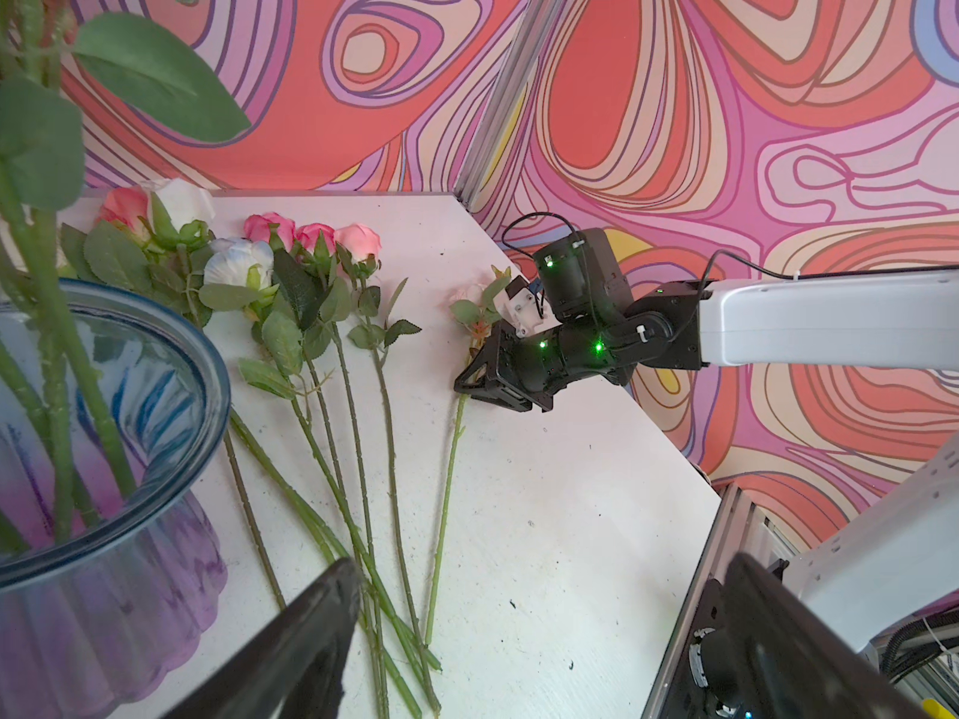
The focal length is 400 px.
Consider two claims. First: the white flower seen at <237, 256> is farther from the lens than the vase. Second: the vase is farther from the lens than the white flower seen at <237, 256>. Which one is wrong, the first claim or the second claim?
[1] the second claim
[2] the first claim
1
Which vertical rule-of-thirds line is the white flower seen at <237, 256> nearer to: left or right?
[1] left
[2] right
1
Which border of the frame, left or right, lies nearest the white flower seen at <237, 256>?
[1] right
[2] left
2
If this scene were split into depth-ordered layers for compositing, would the layer for the white flower seen at <237, 256> sit above the layer for the vase?
[1] no
[2] yes
1
If I pad the canvas so the vase ends up centred, which side needs the extra padding, right or left?
[1] left
[2] right
1
